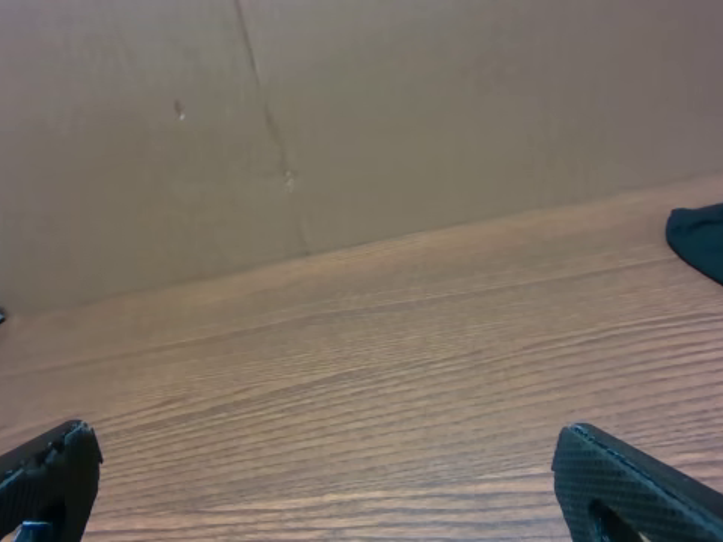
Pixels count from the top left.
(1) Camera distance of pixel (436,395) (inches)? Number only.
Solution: 14.5
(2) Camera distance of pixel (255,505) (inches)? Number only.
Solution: 12.3
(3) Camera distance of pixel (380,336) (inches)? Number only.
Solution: 17.8
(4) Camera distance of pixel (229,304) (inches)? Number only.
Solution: 22.6
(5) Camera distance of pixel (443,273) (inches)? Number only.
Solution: 20.8
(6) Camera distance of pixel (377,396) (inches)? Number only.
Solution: 15.0
